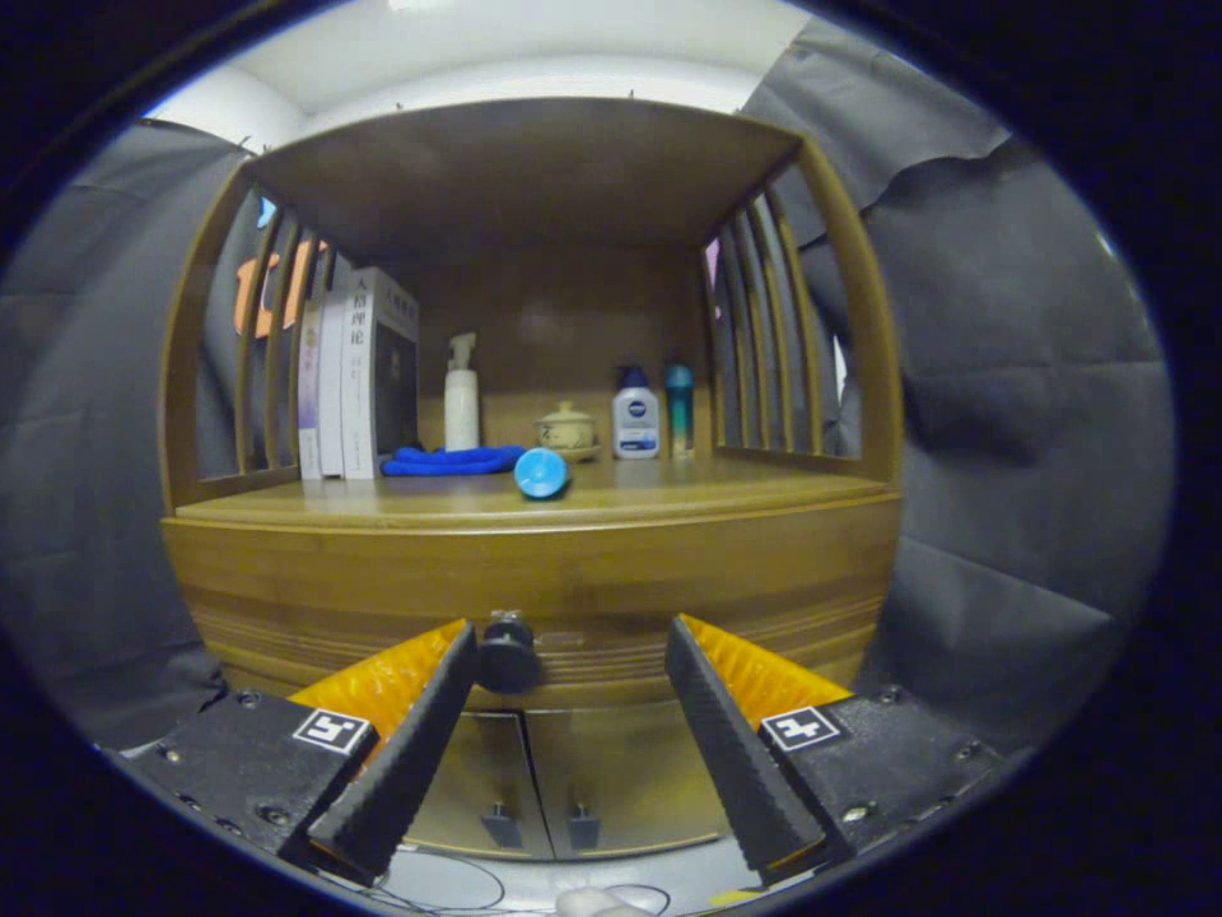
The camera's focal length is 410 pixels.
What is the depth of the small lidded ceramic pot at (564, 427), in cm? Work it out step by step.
Real size ≈ 8.3 cm
Edges: (540, 418), (599, 445)
Size in pixels = √((599 − 540)² + (445 − 418)²) = 65 px
Depth = focal length × real size / size in pixels = 410 × 8.3 / 65 = 52.4 cm
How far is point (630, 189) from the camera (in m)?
0.370
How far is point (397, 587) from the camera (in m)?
0.203
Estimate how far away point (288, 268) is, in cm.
33.1
